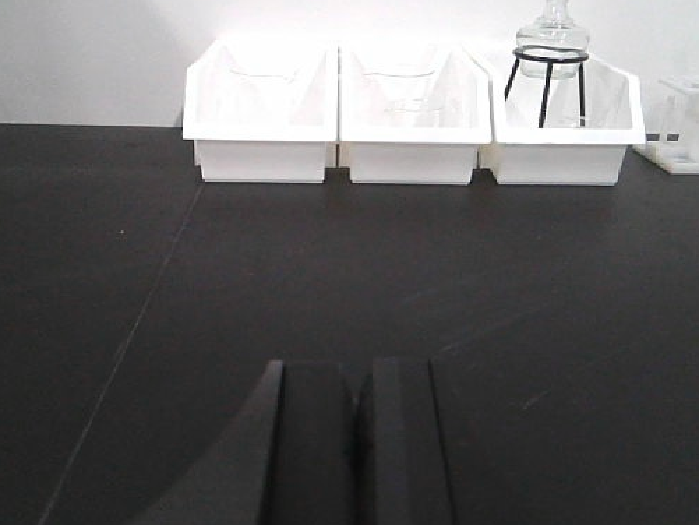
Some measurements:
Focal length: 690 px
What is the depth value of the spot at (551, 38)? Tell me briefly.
Approximately 70.5 centimetres.
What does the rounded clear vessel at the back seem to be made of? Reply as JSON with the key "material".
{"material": "glass"}
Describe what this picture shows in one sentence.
A dark tabletop with three white open containers lined up at the back, a clear vessel on a black stand in the right-hand one, a white object partly visible at the right edge, and dark gripper fingers in the foreground.
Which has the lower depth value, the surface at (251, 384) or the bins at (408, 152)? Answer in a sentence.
Pretty sure it's the surface at (251, 384).
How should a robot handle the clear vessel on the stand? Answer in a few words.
Gently, keeping it upright.
